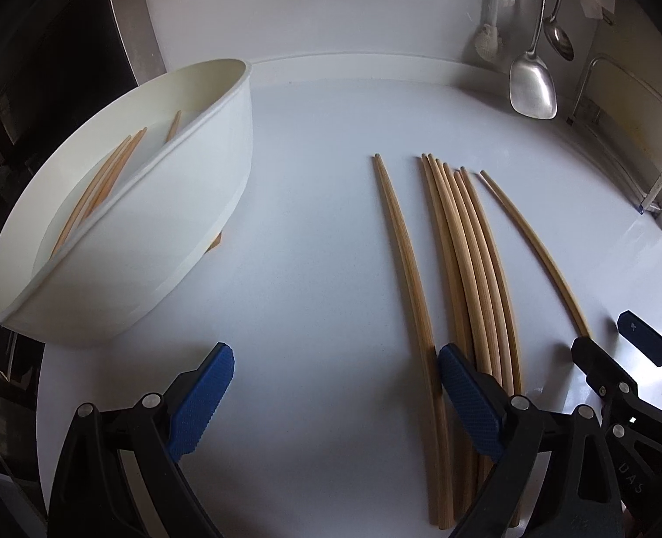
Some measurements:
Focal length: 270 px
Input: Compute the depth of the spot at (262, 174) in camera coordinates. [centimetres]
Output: Roughly 18.9 cm.
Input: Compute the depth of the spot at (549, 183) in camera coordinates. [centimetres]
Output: Roughly 17.8 cm.
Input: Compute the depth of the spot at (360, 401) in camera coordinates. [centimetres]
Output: Roughly 10.5 cm.
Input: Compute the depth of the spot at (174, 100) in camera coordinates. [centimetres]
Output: Roughly 21.6 cm.
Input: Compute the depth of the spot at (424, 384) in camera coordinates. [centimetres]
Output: Roughly 10.7 cm.
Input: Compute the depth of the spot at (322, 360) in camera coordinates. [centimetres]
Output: Roughly 11.6 cm.
